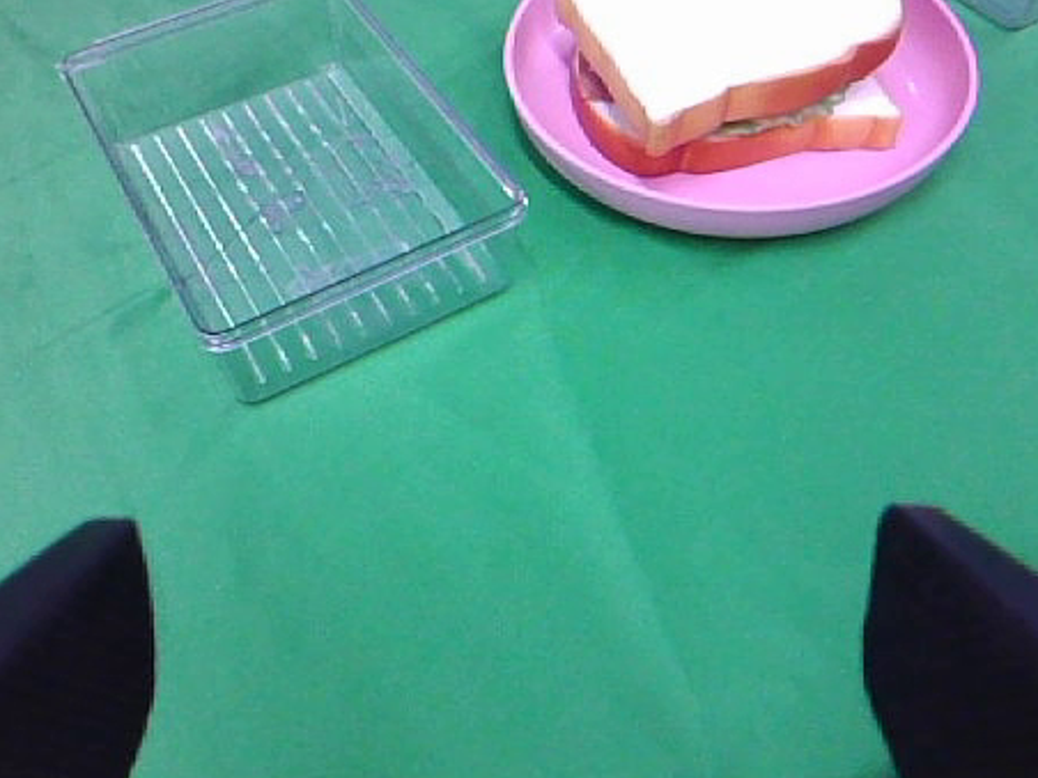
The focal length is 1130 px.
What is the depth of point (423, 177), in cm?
51.1
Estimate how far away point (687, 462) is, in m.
0.413
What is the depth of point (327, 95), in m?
0.553
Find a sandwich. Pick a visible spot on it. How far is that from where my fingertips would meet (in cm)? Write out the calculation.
Where the fingertips would meet: at (504, 591), depth ≈ 12.1 cm
Sandwich: at (726, 51), depth ≈ 48.1 cm
Forward = object depth - fingertip depth = 48.1 - 12.1 = 36.0 cm
Right of the fingertips ≈ 9.4 cm
Down from the fingertips ≈ -13.5 cm
Straight-line distance = √(forward² + right² + down²) = √(36.0² + 9.4² + (-13.5)²) = 39.6 cm
